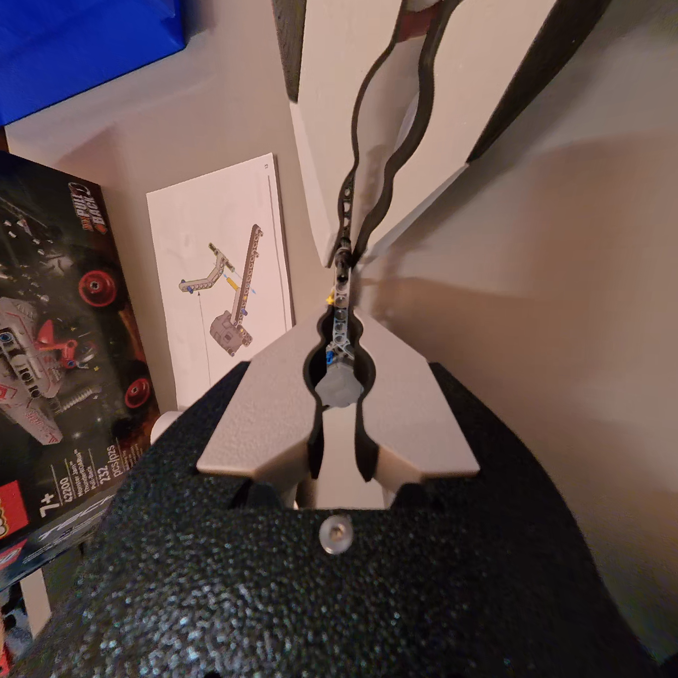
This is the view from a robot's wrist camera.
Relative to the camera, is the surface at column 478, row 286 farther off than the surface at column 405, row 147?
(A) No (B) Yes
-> (B)
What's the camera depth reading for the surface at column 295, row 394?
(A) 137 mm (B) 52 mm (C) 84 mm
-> (C)
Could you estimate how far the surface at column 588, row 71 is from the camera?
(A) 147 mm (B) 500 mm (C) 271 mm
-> (A)
